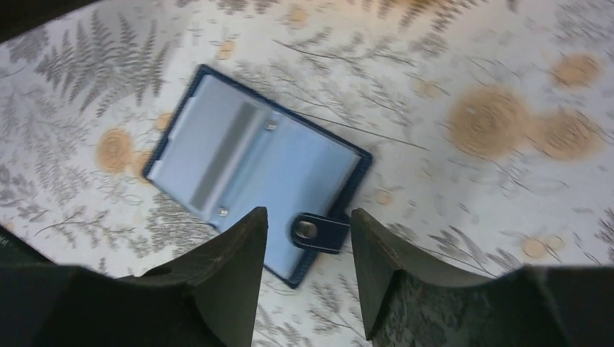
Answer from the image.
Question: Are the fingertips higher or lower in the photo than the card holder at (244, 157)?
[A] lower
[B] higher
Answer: A

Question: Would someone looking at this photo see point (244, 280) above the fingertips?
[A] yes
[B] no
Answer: B

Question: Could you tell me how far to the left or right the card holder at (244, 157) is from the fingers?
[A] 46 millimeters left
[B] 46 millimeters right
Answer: A

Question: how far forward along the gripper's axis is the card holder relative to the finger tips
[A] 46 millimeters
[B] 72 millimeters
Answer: B

